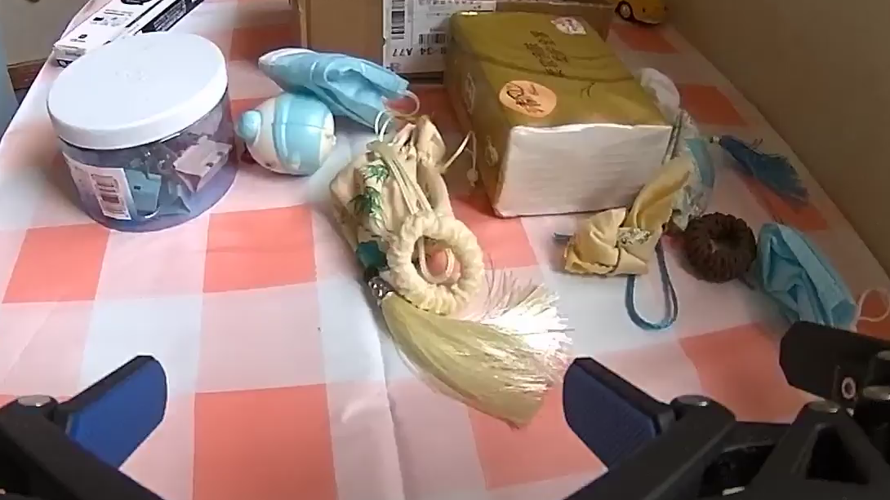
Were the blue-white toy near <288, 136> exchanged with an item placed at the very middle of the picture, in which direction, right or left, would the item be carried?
left
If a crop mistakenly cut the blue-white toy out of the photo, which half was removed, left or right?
left
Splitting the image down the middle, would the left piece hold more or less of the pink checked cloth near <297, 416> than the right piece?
more
